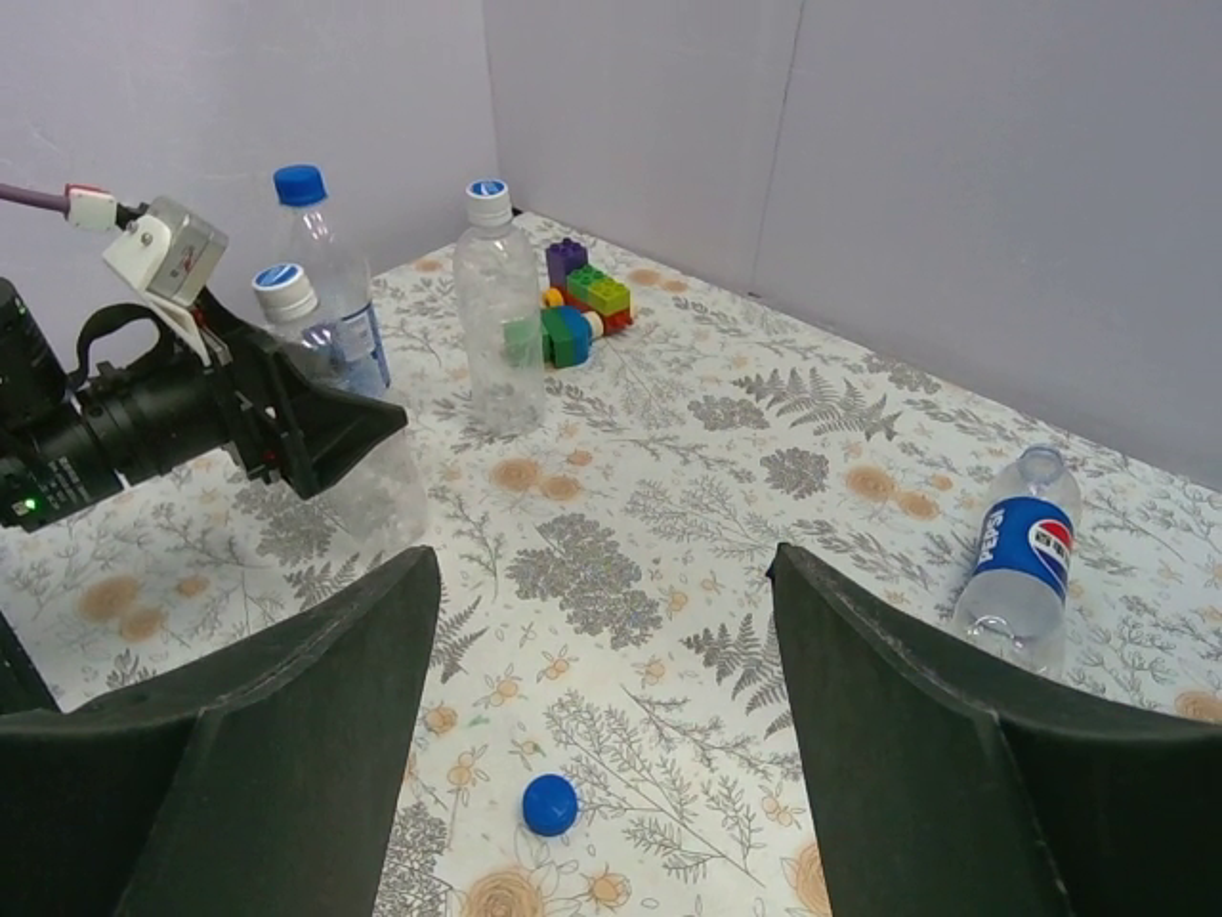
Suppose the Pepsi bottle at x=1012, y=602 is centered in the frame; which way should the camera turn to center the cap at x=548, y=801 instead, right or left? left
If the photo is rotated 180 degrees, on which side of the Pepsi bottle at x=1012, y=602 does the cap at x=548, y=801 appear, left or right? right
